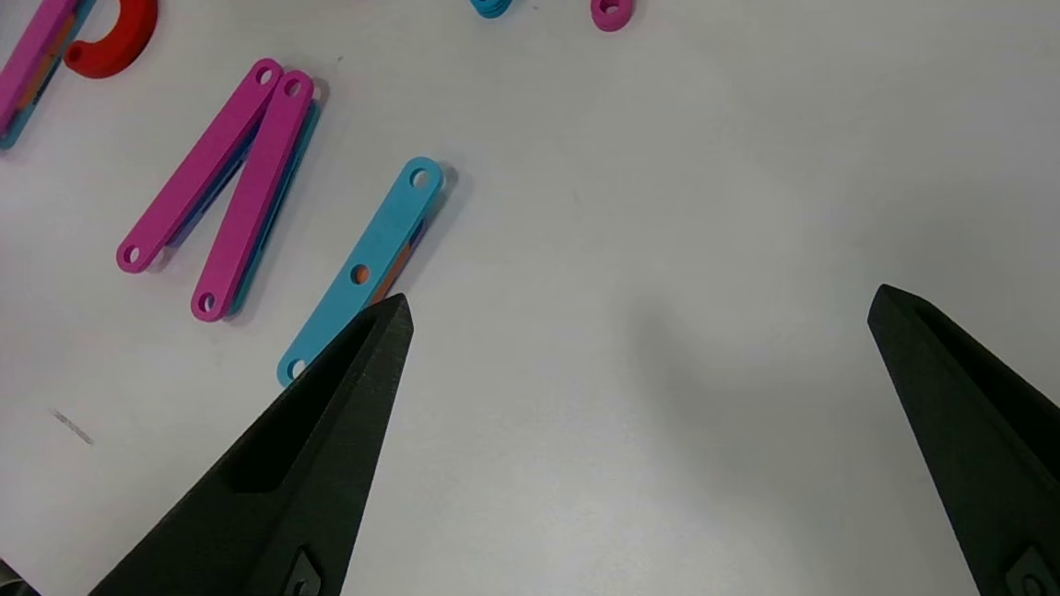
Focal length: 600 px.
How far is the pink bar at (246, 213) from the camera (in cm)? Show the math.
Physical span ≈ 12.8 cm
Edges: (204, 320), (302, 72)
Apparent span = √((302 - 204)² + (320 - 72)²) = 267 px
Distance from the camera = focal length × physical span / apparent span = 600 × 12.8 / 267 = 28.8 cm
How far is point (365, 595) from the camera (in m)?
0.25
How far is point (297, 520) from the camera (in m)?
0.07
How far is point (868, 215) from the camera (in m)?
0.23
